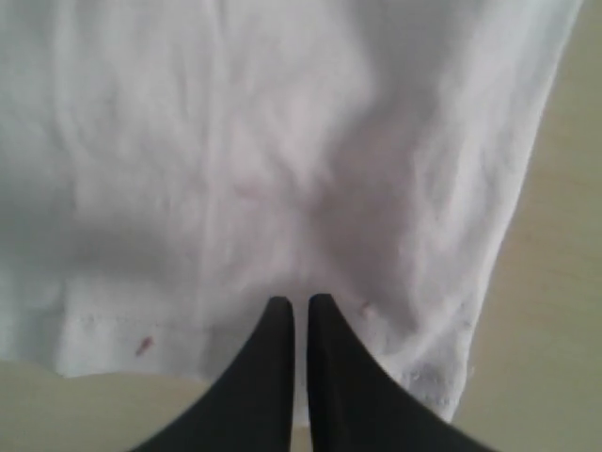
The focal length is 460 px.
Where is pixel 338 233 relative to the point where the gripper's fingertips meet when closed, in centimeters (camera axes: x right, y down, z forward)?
(1.0, -2.6, 1.4)

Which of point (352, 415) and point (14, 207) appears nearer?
point (352, 415)

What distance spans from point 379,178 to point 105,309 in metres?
0.093

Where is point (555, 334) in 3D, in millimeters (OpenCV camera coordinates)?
(76, 38, 139)

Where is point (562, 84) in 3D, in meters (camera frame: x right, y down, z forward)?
(0.063, -0.030, 0.113)

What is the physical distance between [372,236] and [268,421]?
0.073 meters

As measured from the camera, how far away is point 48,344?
0.147 meters

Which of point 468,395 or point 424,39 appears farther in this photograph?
point 468,395

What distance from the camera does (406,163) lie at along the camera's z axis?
4.84 inches

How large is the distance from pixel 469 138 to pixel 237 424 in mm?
89

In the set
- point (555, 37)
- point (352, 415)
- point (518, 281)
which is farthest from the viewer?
point (518, 281)

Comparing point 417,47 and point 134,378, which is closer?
point 417,47

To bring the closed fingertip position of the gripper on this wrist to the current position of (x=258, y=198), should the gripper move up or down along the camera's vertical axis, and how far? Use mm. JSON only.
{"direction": "up", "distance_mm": 36}

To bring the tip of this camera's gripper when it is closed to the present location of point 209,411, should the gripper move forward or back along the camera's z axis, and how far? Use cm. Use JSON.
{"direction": "back", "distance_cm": 5.1}

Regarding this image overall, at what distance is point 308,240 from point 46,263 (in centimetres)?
8.1

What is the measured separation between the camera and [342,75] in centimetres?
11.8

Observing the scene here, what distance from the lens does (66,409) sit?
0.521ft

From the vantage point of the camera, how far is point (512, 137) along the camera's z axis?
11.9 centimetres

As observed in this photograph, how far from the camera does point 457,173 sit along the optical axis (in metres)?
0.122

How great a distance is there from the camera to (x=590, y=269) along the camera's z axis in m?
0.130

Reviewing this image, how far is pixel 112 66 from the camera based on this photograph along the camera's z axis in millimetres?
120

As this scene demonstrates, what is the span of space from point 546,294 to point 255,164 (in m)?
0.091

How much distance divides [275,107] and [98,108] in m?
0.047

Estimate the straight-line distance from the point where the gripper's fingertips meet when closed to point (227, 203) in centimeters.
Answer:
4.3

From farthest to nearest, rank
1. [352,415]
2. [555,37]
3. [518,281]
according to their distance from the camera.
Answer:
1. [518,281]
2. [555,37]
3. [352,415]

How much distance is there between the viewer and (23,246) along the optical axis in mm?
141

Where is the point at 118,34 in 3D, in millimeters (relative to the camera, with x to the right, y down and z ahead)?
(-45, -43, 117)
